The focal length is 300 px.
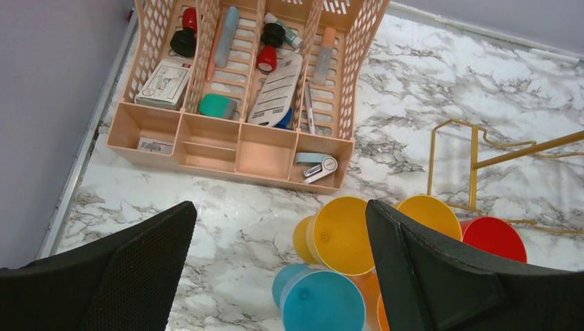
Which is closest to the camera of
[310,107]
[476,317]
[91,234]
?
[476,317]

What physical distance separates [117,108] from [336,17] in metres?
0.396

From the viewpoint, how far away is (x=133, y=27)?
1.755 ft

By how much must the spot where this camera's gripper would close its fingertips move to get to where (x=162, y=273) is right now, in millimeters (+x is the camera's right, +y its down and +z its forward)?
(-42, 20, -39)

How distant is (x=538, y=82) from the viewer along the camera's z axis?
640 mm

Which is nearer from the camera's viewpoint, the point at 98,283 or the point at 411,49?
the point at 98,283

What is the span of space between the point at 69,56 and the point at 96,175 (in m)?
0.173

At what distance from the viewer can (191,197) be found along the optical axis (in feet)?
1.511

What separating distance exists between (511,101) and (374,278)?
1.733 feet

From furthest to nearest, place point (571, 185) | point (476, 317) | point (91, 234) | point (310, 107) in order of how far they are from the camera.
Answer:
1. point (571, 185)
2. point (310, 107)
3. point (91, 234)
4. point (476, 317)

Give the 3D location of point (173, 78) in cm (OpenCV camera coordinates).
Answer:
(-18.2, -13.4, 44.3)

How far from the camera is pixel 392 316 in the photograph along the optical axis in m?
0.114

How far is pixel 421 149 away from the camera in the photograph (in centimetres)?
54.8

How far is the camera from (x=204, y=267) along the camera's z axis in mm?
438

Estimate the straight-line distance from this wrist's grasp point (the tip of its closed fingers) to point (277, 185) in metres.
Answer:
0.329

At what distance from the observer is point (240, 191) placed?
18.71 inches

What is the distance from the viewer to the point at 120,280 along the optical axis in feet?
0.275

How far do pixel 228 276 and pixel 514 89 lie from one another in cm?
67.3

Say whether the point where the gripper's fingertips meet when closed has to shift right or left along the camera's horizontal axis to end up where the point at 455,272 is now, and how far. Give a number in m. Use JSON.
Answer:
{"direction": "right", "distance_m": 0.045}

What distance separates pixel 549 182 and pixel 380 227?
644mm

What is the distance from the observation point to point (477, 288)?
0.201ft

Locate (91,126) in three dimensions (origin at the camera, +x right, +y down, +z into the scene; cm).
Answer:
(-32.7, -6.8, 47.4)

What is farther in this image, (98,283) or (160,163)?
(160,163)

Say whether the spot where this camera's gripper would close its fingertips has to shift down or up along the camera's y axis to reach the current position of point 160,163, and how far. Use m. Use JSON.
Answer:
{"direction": "up", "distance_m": 0.027}

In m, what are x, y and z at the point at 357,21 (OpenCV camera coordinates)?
(0.106, -0.251, 0.507)
